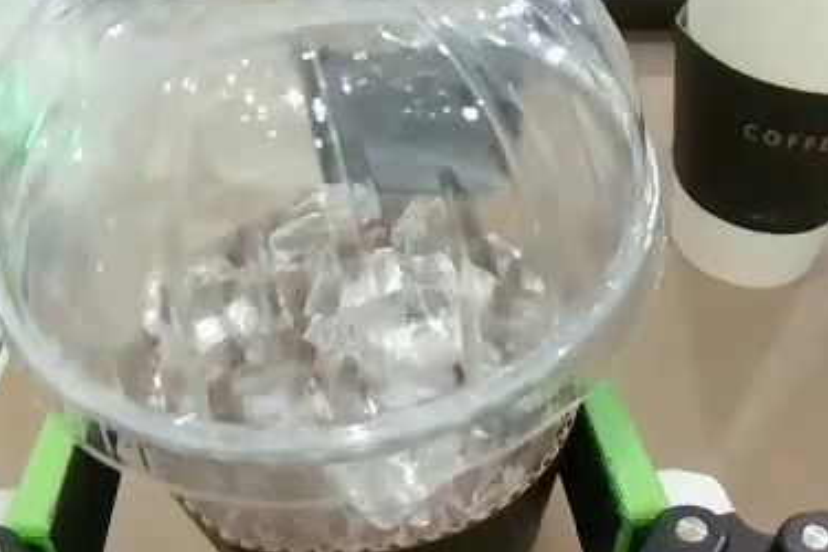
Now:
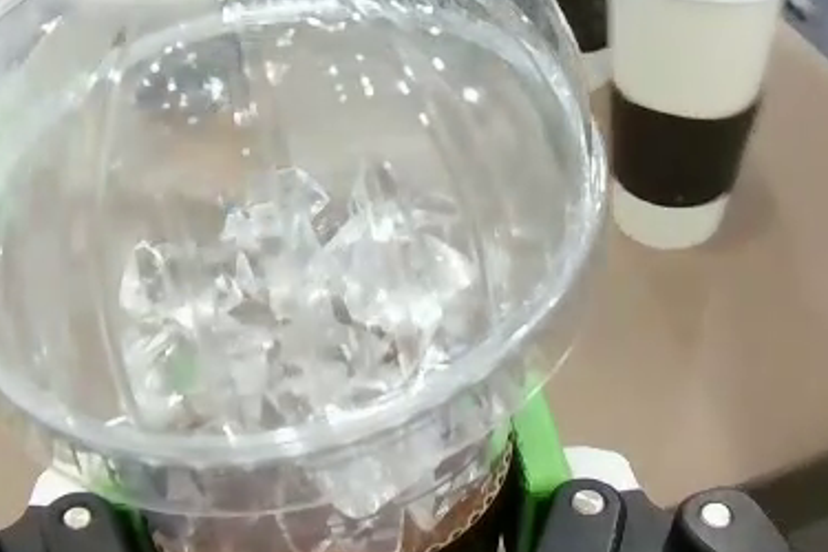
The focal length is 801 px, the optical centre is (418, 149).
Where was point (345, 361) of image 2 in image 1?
moved
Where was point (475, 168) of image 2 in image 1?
moved
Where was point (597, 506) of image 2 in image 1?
on the gripper
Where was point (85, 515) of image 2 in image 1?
on the gripper
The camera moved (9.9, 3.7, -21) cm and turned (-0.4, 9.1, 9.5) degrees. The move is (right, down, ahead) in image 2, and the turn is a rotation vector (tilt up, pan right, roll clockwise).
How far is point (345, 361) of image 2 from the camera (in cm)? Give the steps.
Match in image 1: it moved, so can't triangulate
Estimated depth ≈ 9.3 cm
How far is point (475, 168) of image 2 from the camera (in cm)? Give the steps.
Match in image 1: it moved, so can't triangulate
Estimated depth ≈ 10.2 cm
